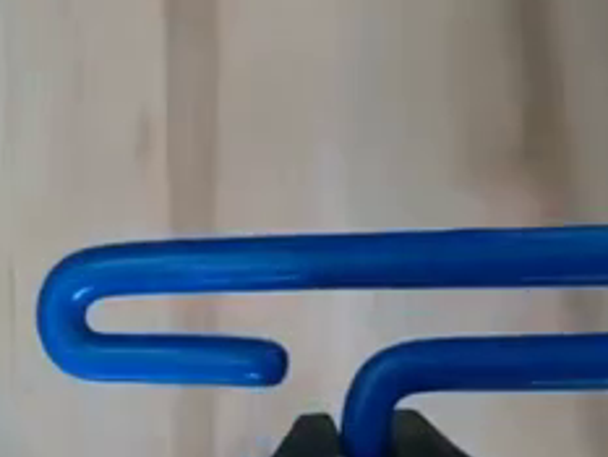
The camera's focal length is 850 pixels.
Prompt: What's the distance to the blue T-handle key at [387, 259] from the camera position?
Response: approximately 9.4 centimetres

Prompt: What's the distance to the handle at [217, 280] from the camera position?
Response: approximately 9.9 centimetres

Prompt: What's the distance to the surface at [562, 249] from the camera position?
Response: approximately 9.0 centimetres

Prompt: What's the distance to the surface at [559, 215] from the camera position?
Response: approximately 25.8 centimetres

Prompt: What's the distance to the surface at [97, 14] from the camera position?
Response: approximately 23.9 centimetres

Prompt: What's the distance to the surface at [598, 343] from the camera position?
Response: approximately 9.0 centimetres

